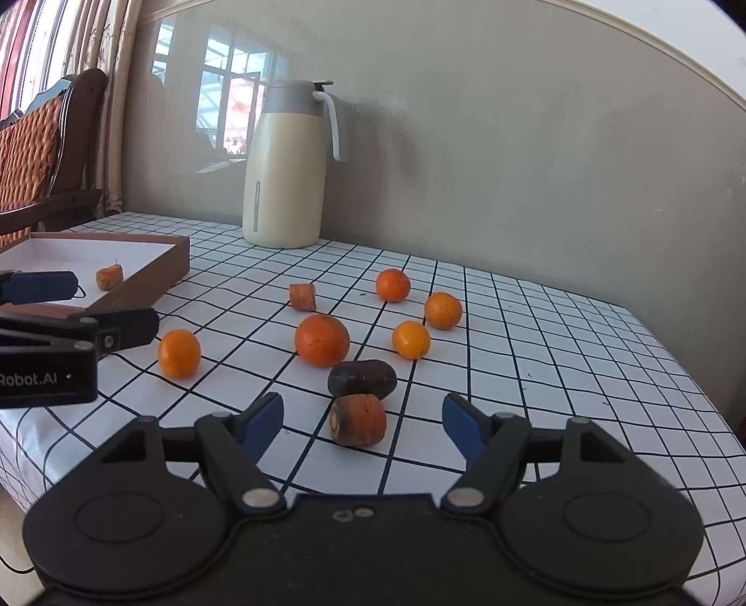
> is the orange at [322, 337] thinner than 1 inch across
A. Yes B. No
B
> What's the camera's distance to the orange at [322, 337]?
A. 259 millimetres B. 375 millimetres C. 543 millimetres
A
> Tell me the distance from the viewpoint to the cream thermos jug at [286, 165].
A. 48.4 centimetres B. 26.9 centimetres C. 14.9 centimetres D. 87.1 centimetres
A
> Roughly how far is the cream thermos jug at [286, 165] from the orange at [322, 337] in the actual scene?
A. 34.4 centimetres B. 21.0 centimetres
A
